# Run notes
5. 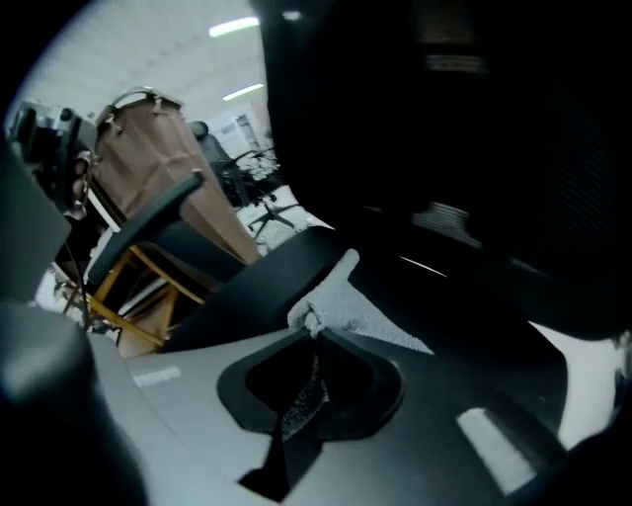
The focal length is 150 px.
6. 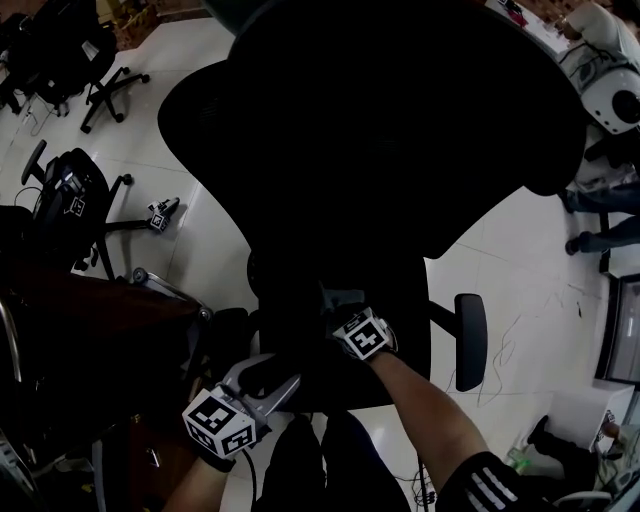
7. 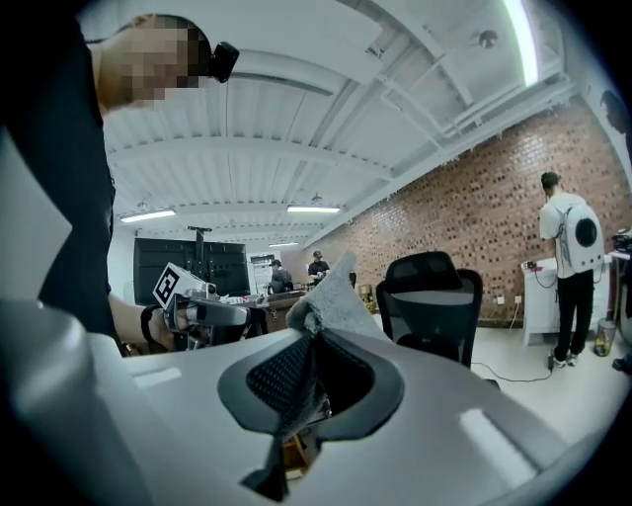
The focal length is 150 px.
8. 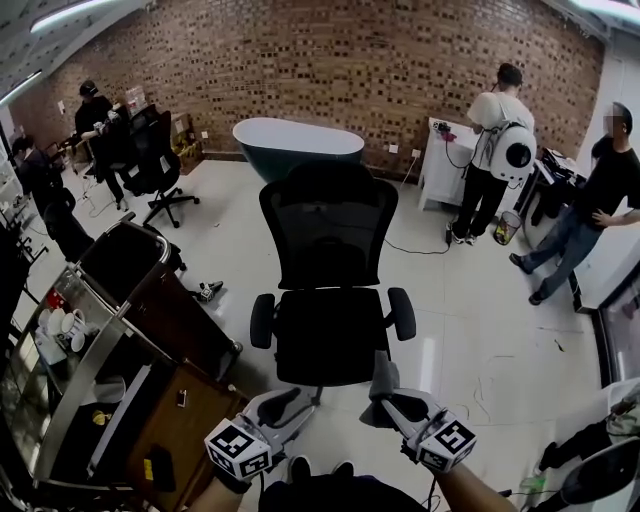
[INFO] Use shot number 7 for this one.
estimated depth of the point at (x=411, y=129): 1537 millimeters.
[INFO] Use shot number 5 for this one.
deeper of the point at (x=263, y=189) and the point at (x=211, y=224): The point at (x=263, y=189).
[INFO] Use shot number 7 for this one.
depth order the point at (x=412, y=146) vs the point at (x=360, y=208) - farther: The point at (x=360, y=208).
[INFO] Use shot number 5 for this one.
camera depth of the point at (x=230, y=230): 613 millimeters.
